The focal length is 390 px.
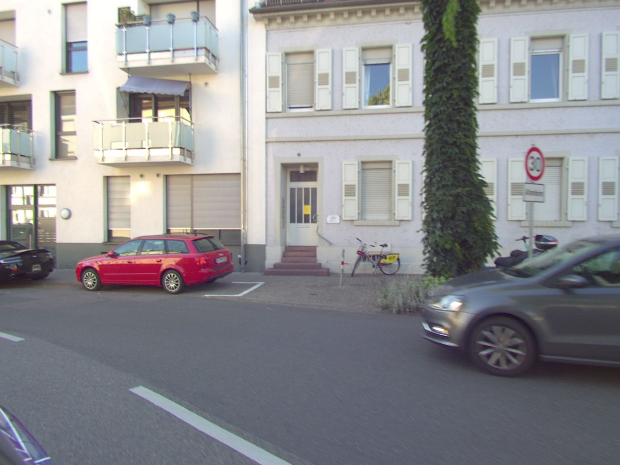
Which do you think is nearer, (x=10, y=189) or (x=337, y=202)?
(x=337, y=202)

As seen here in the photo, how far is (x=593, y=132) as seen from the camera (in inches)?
446

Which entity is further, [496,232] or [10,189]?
[10,189]

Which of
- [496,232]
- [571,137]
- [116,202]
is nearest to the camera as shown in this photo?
[496,232]

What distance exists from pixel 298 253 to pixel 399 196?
3850 mm

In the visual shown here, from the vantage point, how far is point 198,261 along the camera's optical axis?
970 centimetres

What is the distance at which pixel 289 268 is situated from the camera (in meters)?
12.7

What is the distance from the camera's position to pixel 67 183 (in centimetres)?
1458

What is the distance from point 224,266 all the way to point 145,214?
5.15 metres

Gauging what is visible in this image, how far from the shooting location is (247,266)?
43.3 feet

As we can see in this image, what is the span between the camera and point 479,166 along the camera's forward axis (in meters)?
7.24

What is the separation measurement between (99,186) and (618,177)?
55.5 feet

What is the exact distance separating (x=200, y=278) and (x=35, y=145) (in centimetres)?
1002

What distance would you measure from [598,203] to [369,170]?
22.4ft

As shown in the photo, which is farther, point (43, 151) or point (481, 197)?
point (43, 151)

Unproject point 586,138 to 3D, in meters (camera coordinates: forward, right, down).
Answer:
(11.37, 8.24, -2.72)

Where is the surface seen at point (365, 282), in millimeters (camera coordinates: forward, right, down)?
(11757, 1677, 1475)

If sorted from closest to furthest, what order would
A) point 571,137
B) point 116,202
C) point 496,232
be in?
1. point 496,232
2. point 571,137
3. point 116,202

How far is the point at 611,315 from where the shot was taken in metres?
3.49

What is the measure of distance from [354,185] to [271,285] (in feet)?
13.4

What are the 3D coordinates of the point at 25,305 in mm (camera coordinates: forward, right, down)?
(8929, -6361, 1599)

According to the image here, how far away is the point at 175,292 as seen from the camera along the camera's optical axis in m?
9.77

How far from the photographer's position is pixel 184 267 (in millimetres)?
9732
